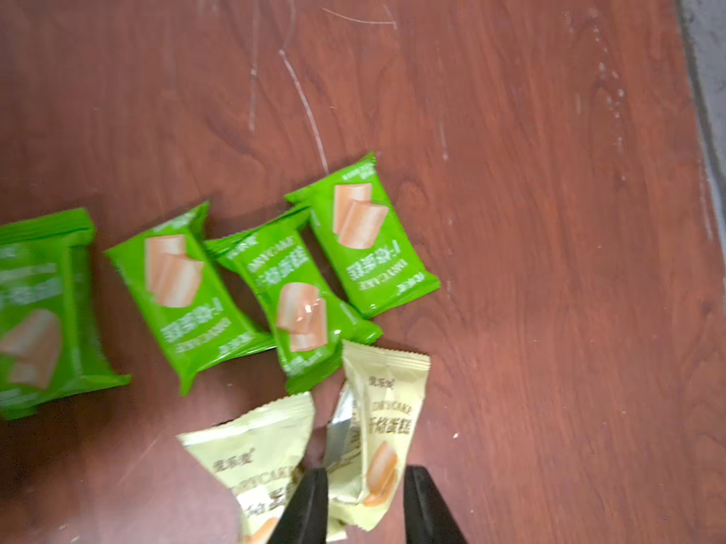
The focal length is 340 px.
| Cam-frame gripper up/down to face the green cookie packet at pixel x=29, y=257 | up |
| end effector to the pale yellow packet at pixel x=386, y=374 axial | 0.067 m |
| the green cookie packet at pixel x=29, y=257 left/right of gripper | left |
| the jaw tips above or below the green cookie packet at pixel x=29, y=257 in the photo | below |
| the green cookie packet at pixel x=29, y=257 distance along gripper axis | 0.075 m |
